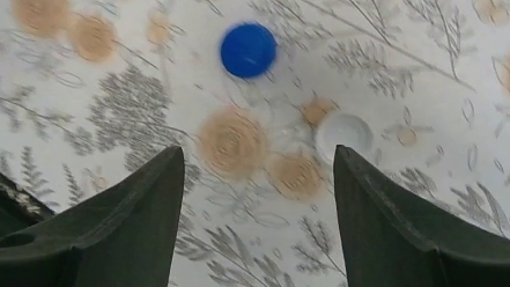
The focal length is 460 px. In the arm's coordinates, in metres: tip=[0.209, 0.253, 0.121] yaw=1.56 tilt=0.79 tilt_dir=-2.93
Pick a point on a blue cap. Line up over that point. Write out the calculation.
Blue cap: pixel (248, 44)
Where the gripper would land: (304, 112)
Gap right in the picture ≈ -0.028 m
Gap up in the picture ≈ 0.038 m
Picture right, in the arm's axes = (cos(yaw), sin(yaw)) = (cos(1.56), sin(1.56)) = (0.011, 1.000)
Picture up, in the arm's axes = (-sin(yaw), cos(yaw)) = (-1.000, 0.011)
Move = gap right · picture right + gap up · picture up = -0.028 · (0.011, 1.000) + 0.038 · (-1.000, 0.011) = (-0.038, -0.028) m
Goal = tip + move = (0.209, 0.253) + (-0.038, -0.028) = (0.171, 0.225) m
Length of the move = √((-0.038)² + (-0.028)²) = 0.047 m
Lined up before moving (within 0.02 m)? 0.047 ≥ 0.02, so no
